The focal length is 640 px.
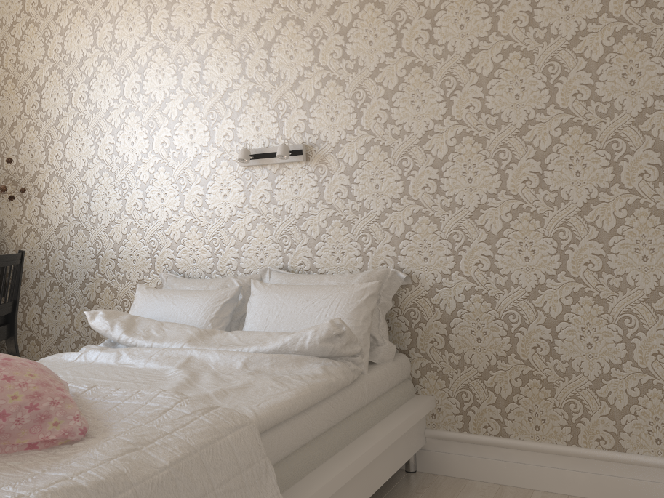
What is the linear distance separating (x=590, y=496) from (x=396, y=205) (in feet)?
3.86

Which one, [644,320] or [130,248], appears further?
[130,248]

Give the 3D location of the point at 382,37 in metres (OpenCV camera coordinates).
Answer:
(0.20, -0.84, 2.48)

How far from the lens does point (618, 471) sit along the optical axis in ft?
7.16

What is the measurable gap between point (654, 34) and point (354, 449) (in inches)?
63.5

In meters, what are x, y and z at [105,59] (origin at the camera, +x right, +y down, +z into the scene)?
(-1.16, -0.96, 3.18)

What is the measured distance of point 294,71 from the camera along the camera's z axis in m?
2.67

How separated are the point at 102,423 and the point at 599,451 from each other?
159 cm

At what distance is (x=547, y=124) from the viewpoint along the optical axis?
221 centimetres

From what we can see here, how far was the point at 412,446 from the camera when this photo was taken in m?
2.35

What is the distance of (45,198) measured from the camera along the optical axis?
342 centimetres

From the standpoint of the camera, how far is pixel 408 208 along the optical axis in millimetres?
2468

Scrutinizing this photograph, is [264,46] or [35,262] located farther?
[35,262]

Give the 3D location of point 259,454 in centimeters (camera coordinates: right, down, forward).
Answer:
(-16, 44, 144)

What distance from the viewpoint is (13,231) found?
11.6 ft

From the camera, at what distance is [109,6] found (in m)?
3.15

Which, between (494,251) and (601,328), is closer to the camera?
(601,328)

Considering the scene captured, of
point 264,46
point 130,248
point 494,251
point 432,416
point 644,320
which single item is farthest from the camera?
point 130,248

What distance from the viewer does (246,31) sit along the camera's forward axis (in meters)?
2.77

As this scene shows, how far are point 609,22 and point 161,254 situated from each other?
2138mm

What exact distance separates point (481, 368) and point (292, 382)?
0.83 meters

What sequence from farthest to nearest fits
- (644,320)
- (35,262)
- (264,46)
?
(35,262), (264,46), (644,320)

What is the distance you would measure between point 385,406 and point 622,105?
1280mm
